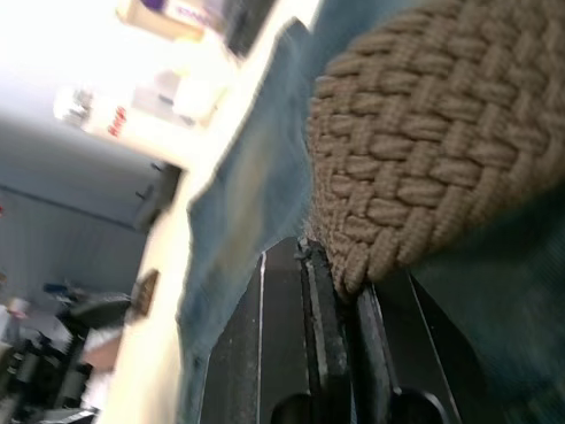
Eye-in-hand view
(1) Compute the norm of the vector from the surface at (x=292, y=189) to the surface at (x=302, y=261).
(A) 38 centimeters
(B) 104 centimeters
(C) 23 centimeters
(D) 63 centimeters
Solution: (C) 23 centimeters
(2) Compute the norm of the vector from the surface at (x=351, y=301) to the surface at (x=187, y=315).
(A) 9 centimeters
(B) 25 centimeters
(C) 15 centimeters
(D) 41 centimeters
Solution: (D) 41 centimeters
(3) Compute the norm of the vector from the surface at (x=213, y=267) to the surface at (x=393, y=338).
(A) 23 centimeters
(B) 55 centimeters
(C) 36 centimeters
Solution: (C) 36 centimeters
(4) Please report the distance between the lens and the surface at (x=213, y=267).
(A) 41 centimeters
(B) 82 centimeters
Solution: (A) 41 centimeters
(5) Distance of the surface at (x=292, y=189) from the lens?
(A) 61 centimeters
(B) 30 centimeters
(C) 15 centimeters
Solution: (B) 30 centimeters
